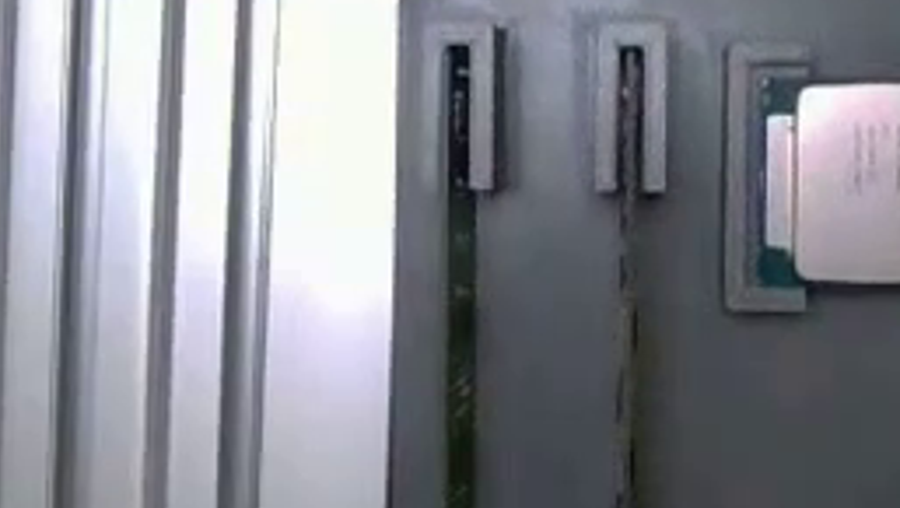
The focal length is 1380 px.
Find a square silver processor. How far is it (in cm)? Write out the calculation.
Location: (884, 152)
Edge pixels: (884, 85), (884, 282)
Apparent size = 282 - 85 = 197 px
Physical size ~ 4.1 cm
Distance from the camera = focal length * physical size / apparent size = 1380 * 4.1 / 197 = 28.7 cm
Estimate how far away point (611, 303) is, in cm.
30.5
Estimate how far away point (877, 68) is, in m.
0.299
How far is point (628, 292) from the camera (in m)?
0.300
